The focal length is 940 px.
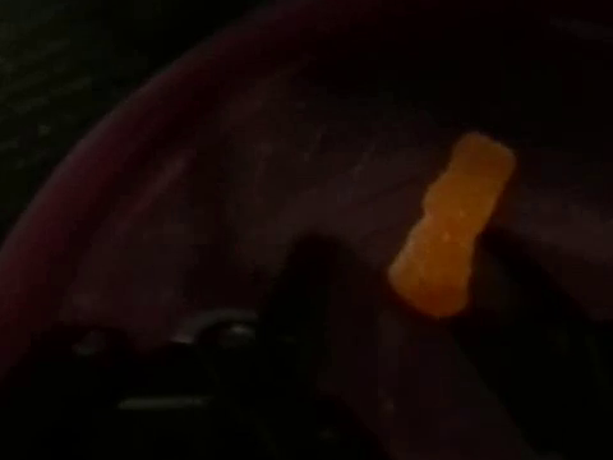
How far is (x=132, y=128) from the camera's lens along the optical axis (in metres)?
0.155

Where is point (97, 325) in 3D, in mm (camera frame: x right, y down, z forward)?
(-38, 17, 167)

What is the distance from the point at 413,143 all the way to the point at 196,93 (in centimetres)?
3.8

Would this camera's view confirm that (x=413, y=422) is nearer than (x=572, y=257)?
Yes

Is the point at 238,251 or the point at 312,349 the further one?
the point at 238,251

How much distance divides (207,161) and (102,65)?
24 millimetres

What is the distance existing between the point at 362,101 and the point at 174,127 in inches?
1.26

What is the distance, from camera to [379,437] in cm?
9.9

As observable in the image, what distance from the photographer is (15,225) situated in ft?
0.524

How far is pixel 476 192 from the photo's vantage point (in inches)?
6.51

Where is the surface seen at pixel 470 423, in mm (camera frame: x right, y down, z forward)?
(25, 29, 147)

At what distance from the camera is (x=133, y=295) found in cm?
16.6

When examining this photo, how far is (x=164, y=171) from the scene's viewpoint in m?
0.159

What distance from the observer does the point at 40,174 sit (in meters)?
0.157

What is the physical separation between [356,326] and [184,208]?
0.153 feet

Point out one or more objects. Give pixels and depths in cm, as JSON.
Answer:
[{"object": "small orange candy", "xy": [452, 230], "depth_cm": 16.5}, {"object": "purple plate", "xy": [114, 128], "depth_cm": 15.5}]

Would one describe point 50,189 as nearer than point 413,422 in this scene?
No

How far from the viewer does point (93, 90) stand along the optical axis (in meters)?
0.154
